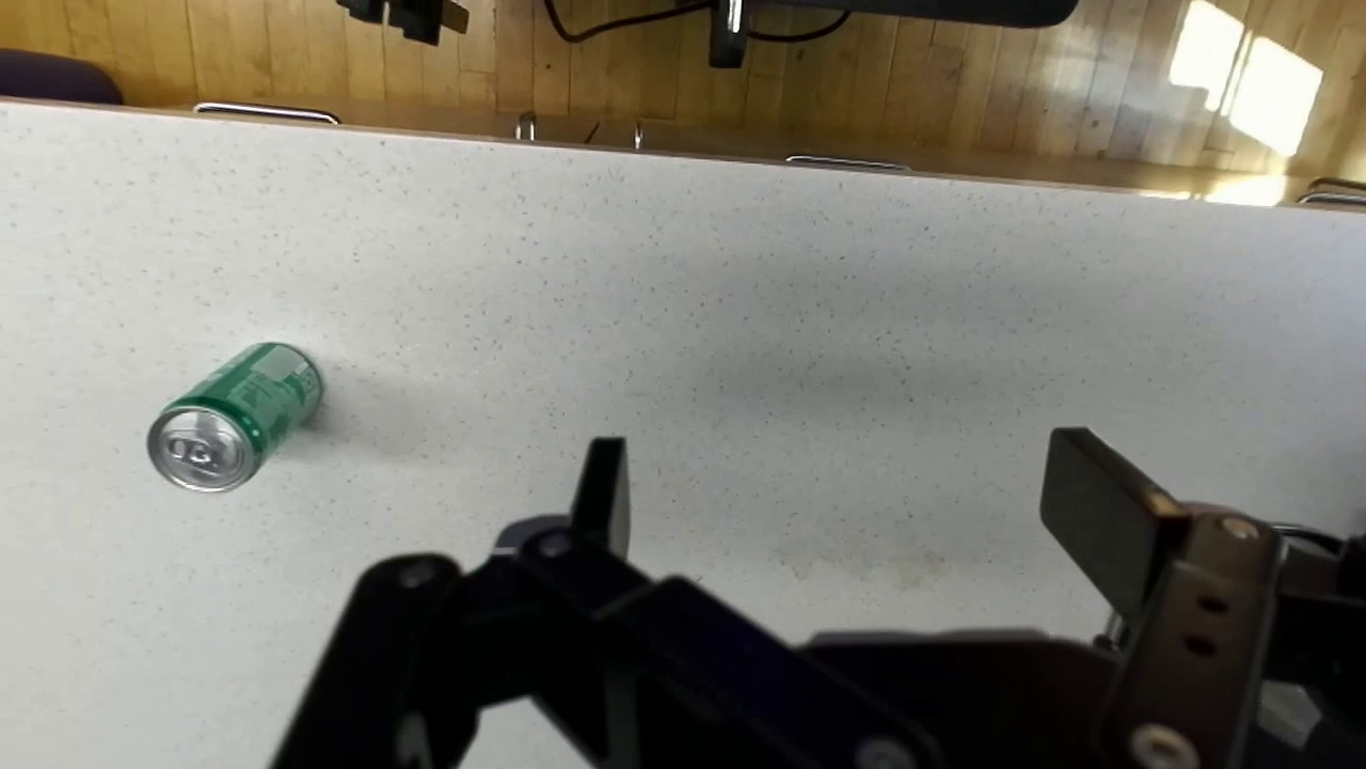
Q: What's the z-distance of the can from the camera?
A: roughly 43.9 centimeters
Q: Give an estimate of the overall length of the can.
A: roughly 10.7 centimeters
